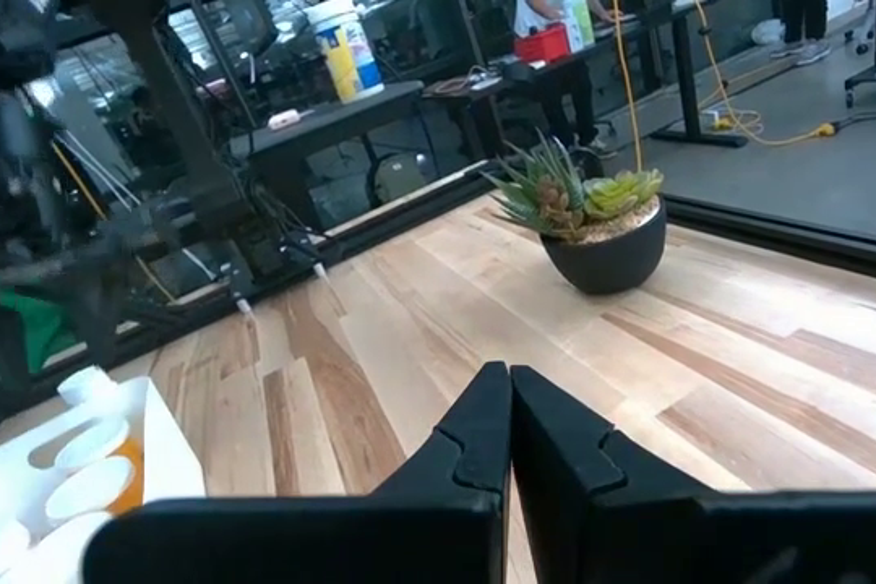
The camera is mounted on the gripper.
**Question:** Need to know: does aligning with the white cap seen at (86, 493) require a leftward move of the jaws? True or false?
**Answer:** true

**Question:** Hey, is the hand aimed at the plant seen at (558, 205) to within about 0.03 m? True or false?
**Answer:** false

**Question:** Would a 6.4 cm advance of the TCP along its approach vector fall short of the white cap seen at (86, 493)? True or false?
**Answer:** true

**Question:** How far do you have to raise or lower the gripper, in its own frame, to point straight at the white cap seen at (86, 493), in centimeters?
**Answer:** down 15.2 cm

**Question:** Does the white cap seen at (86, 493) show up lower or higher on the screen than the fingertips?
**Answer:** lower

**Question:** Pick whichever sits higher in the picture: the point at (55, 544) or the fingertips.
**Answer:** the fingertips

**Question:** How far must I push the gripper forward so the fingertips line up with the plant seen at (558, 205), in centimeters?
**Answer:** 30.6 cm

